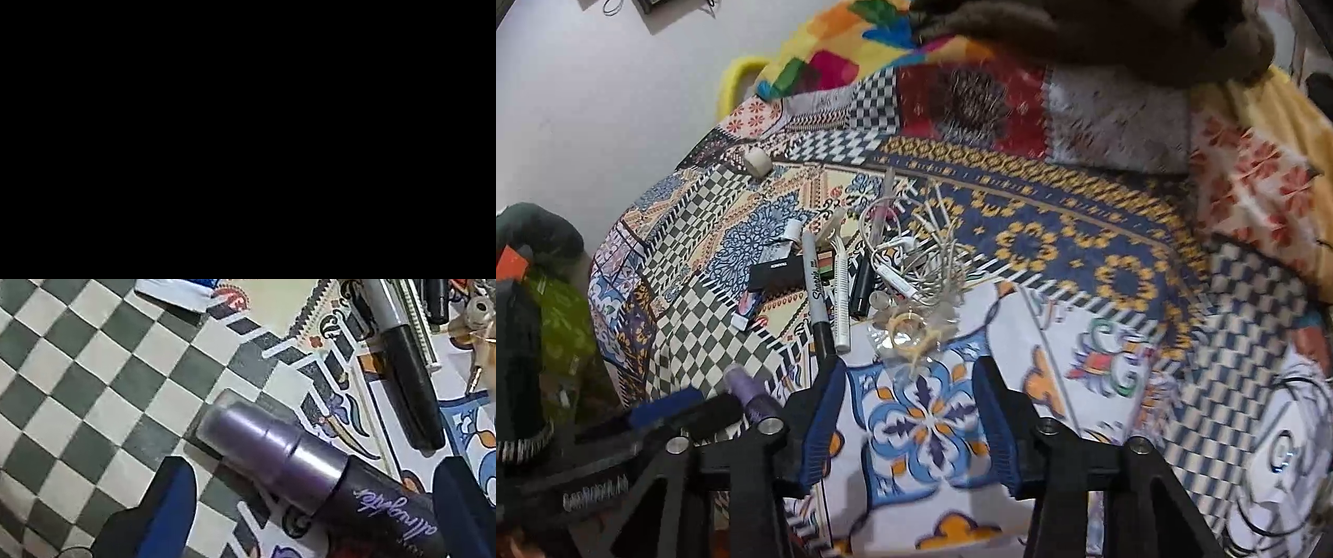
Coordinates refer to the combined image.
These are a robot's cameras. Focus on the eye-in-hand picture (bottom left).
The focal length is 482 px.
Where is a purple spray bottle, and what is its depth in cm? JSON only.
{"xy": [316, 475], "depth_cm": 13.8}
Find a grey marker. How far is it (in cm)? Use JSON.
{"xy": [379, 304], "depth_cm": 18.2}
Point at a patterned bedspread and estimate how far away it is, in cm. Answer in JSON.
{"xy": [4, 312], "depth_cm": 14.0}
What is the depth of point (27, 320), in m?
0.14
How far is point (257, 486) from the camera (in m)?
0.15
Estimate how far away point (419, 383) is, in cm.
17.5
